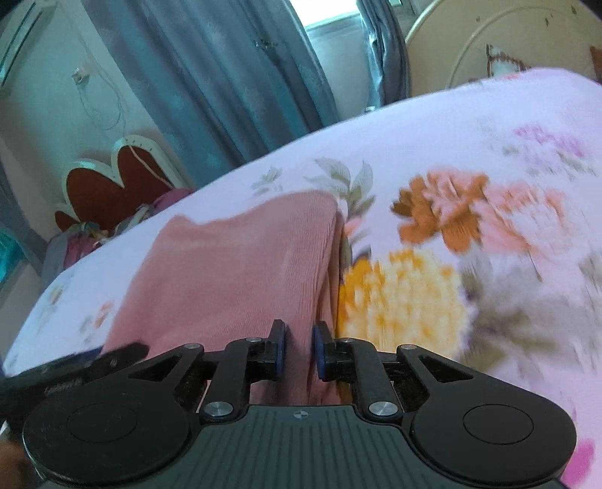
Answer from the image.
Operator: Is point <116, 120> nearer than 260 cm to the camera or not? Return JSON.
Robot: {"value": true}
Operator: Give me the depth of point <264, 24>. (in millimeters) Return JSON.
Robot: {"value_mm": 818}
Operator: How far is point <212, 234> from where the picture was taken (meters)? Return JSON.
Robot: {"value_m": 0.269}
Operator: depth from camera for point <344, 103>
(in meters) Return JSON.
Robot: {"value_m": 1.110}
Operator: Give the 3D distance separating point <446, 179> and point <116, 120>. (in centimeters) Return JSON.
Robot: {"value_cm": 163.9}
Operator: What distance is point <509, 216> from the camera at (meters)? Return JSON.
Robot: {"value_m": 0.182}
